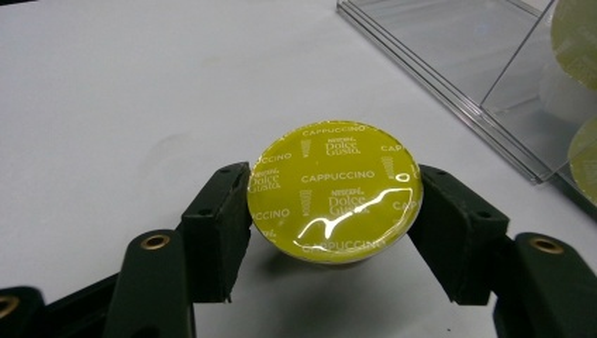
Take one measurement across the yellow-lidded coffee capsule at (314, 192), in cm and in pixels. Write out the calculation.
Real span ≈ 5.1 cm
Edge pixels: (248, 192), (421, 192)
Span in the image = 421 − 248 = 173 px
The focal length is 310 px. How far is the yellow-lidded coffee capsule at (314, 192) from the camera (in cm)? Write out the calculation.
Depth = focal length × real span ÷ span in the image = 310 × 5.1 ÷ 173 = 9.1 cm
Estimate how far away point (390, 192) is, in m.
0.089
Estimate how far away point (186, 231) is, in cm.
7.1
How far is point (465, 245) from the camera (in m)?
0.072
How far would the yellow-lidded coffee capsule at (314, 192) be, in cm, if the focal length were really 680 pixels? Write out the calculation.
Depth = focal length × real span ÷ span in the image = 680 × 5.1 ÷ 173 = 20.0 cm
